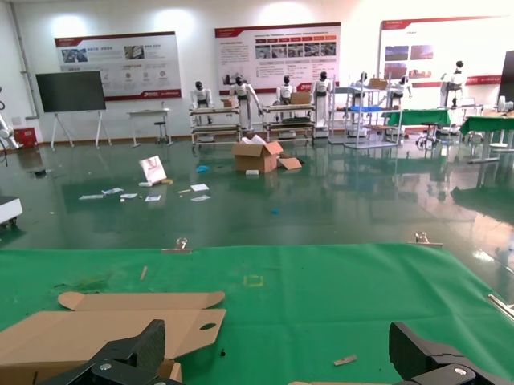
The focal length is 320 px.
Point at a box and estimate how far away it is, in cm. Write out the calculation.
Position in the image: (252, 156)
Edge pixels: (235, 158), (276, 157)
Size in pixels = sqrt((276 - 235)^2 + (158 - 157)^2) = 41 px
True size: about 56.5 cm
Distance from the camera = focal length * true size / size in pixels = 320 * 56.5 / 41 = 441.0 cm
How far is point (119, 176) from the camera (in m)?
4.461
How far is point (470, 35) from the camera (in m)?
6.062
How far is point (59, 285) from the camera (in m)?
0.634
